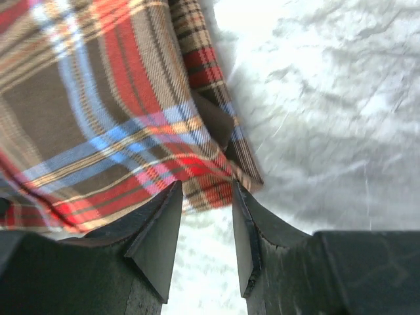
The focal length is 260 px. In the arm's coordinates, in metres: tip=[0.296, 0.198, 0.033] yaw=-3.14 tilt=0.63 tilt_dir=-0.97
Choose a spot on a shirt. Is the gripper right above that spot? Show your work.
Shirt: at (210, 178)
Going straight down, the gripper lands at: (208, 185)
Offset right in the image ≈ 0.001 m
Offset up in the image ≈ 0.005 m
Image right, in the arm's axes = (cos(yaw), sin(yaw)) = (cos(-3.14), sin(-3.14)) = (-1.000, -0.002)
Image up, in the arm's axes = (-sin(yaw), cos(yaw)) = (0.002, -1.000)
Move = offset right * image right + offset up * image up = 0.001 * (-1.000, -0.002) + 0.005 * (0.002, -1.000) = (-0.001, -0.005) m
Target = tip + move = (0.296, 0.198) + (-0.001, -0.005) = (0.295, 0.193) m
Distance to move = sqrt((-0.001)^2 + (-0.005)^2) = 0.005 m
Lined up (within 0.02 m)? 0.005 < 0.02, so yes
